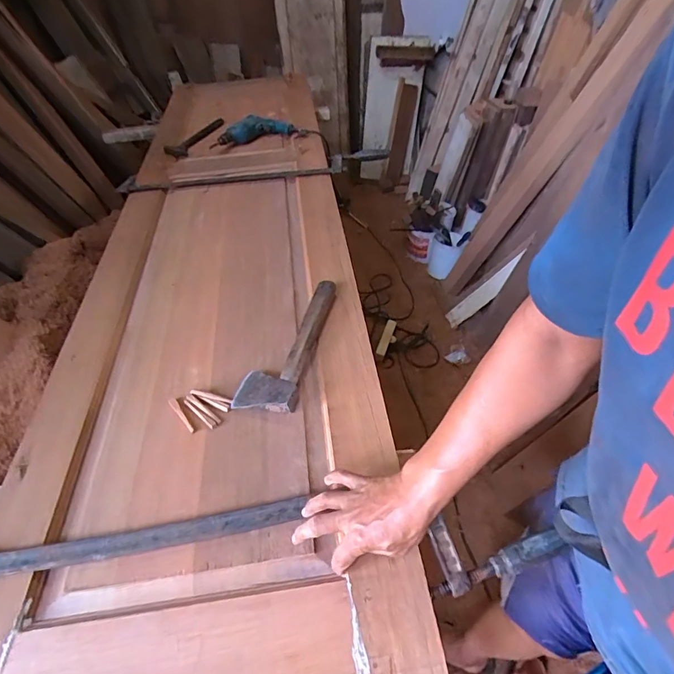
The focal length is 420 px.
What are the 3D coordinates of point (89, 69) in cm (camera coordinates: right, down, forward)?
(-126.7, -136.8, 215.0)

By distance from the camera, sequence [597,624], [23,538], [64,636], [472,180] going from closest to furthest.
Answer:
[597,624]
[64,636]
[23,538]
[472,180]

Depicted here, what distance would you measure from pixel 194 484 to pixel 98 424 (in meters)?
0.224

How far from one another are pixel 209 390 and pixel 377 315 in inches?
50.75

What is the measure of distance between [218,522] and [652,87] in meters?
0.626

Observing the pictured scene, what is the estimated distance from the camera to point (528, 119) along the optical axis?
2.249 m

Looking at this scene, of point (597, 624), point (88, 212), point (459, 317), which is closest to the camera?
point (597, 624)

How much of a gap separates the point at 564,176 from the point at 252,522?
67.66 inches

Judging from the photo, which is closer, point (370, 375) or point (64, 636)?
point (64, 636)

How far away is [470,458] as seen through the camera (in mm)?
456

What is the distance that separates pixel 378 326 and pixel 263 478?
132.2cm

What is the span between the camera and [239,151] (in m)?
1.438

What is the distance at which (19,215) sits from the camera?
52.01 inches

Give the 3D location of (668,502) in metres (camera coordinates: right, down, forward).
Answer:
(0.207, 0.103, 0.264)

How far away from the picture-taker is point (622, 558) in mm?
341

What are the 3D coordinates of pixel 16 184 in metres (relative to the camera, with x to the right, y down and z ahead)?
(-1.049, -0.499, 1.378)

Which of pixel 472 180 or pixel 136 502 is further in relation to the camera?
pixel 472 180

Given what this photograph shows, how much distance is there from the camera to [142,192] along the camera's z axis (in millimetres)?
1218

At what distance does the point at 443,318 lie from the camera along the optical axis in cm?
195.2

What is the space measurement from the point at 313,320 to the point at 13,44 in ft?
5.226

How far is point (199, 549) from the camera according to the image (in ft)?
1.884

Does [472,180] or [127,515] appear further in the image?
[472,180]

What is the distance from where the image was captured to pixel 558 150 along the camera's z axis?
1679 mm
